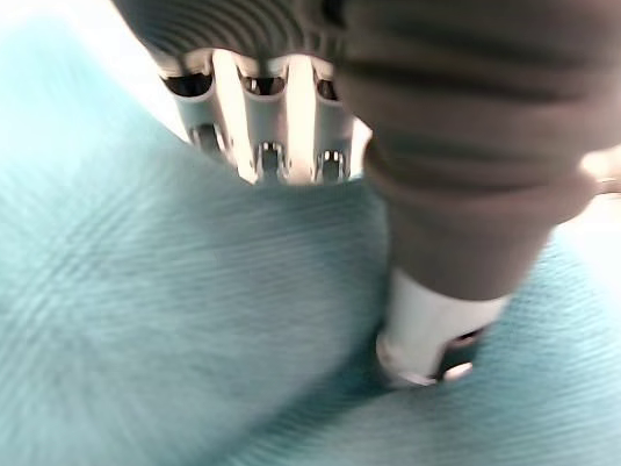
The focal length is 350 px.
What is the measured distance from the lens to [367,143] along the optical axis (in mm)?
81

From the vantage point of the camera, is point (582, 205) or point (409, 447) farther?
point (409, 447)

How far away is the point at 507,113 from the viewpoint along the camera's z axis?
6.8 centimetres

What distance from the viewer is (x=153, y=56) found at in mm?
89

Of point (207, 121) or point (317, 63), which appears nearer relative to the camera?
point (317, 63)

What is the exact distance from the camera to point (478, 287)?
0.078 meters

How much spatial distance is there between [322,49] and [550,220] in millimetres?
57

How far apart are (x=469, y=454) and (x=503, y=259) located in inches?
2.34

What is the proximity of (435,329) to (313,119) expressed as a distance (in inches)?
3.57

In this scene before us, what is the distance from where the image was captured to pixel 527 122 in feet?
0.219

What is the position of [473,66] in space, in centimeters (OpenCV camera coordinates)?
(3.1, -3.2, 6.7)

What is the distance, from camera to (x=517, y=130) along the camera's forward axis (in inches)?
2.67

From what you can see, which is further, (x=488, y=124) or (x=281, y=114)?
(x=281, y=114)

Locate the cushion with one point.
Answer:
[127, 348]

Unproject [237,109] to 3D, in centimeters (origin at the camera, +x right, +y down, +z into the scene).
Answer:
(-3.0, -5.0, 14.7)

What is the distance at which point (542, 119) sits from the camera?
6.5 centimetres

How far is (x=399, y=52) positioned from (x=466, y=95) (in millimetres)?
19

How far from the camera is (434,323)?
8.2cm
